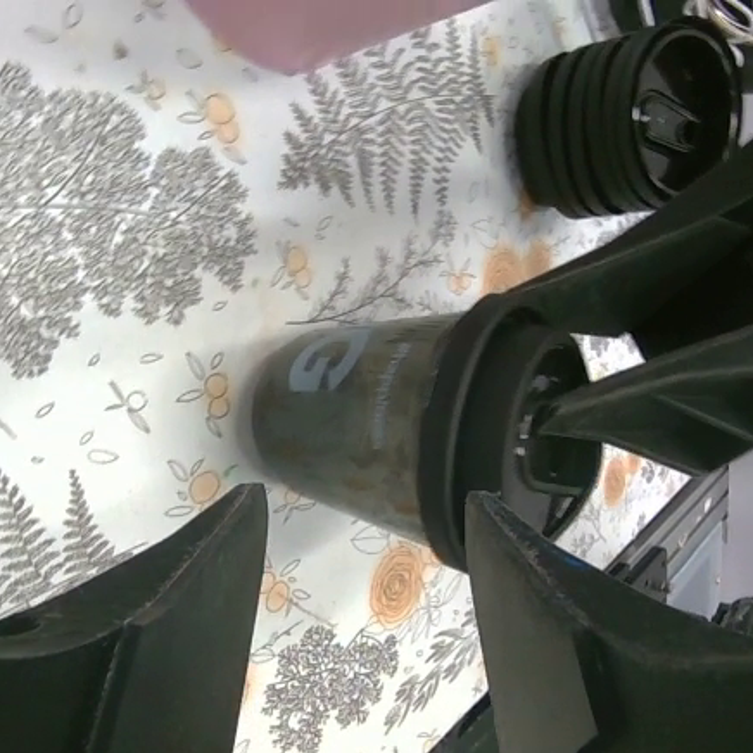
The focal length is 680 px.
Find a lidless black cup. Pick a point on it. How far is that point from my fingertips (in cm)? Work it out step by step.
Where the fingertips would meet: pixel (363, 502), depth ≈ 14.9 cm
Lidless black cup: pixel (385, 422), depth ≈ 19.7 cm
Ahead = object depth − fingertip depth = 19.7 − 14.9 = 4.8 cm
Right of the fingertips ≈ 0.6 cm
Down from the fingertips ≈ -1.8 cm
Total distance = √(ahead² + right² + down²) = √(4.8² + 0.6² + (-1.8)²) = 5.2 cm
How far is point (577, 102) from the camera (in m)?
0.33
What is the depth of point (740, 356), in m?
0.20
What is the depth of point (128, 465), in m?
0.22
